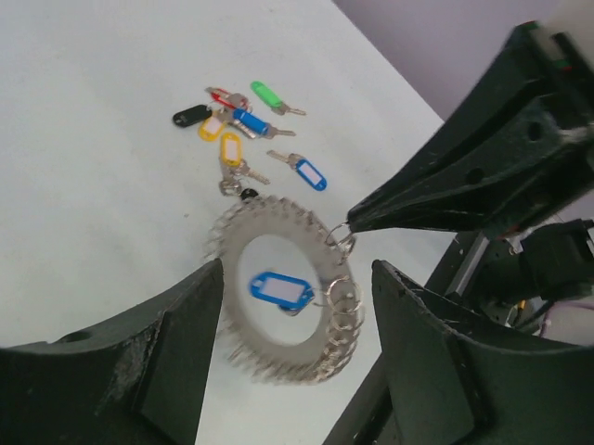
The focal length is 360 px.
Suppose the black oval-tagged key at pixel (199, 113) is pushed on its right side, camera view. Does it slide toward the blue-tagged key at pixel (298, 162)?
Answer:
no
Is nudging the black oval-tagged key at pixel (199, 113) to the left in the camera frame the way to close the gap between it and the gripper?
Answer:
no
